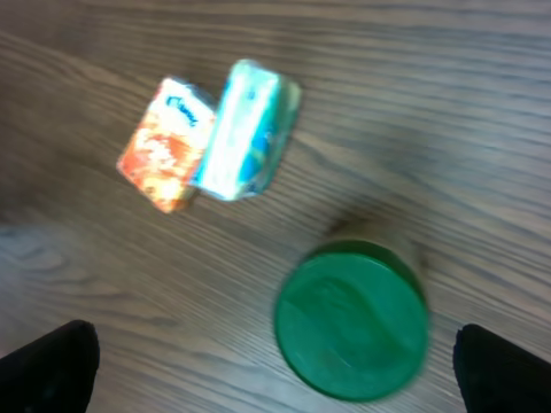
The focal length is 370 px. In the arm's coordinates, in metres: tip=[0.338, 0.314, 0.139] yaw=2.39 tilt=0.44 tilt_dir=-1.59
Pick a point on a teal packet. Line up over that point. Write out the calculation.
Teal packet: at (262, 96)
Where the gripper would land: (323, 275)
Error right in the picture ~ -0.042 m
Error up in the picture ~ 0.080 m
Picture right, in the arm's axes = (cos(yaw), sin(yaw)) = (cos(2.39), sin(2.39)) = (-0.731, 0.683)
Picture up, in the arm's axes = (-sin(yaw), cos(yaw)) = (-0.683, -0.731)
Move = error right * picture right + error up * picture up = -0.042 * (-0.731, 0.683) + 0.080 * (-0.683, -0.731) = (-0.024, -0.087) m
Goal = tip + move = (0.338, 0.314) + (-0.024, -0.087) = (0.314, 0.227) m
Distance to move = sqrt((-0.024)**2 + (-0.087)**2) = 0.090 m
Lined up before moving (within 0.02 m)? 0.090 >= 0.02, so no
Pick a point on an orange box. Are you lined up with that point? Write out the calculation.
Orange box: at (160, 160)
Where the gripper would land: (323, 275)
Error right in the picture ~ -0.120 m
Error up in the picture ~ 0.048 m
Picture right, in the arm's axes = (cos(yaw), sin(yaw)) = (cos(2.39), sin(2.39)) = (-0.731, 0.683)
Picture up, in the arm's axes = (-sin(yaw), cos(yaw)) = (-0.683, -0.731)
Move = error right * picture right + error up * picture up = -0.120 * (-0.731, 0.683) + 0.048 * (-0.683, -0.731) = (0.055, -0.117) m
Goal = tip + move = (0.338, 0.314) + (0.055, -0.117) = (0.393, 0.197) m
Distance to move = sqrt(0.055**2 + (-0.117)**2) = 0.129 m
Lined up (within 0.02 m)? 0.129 >= 0.02, so no
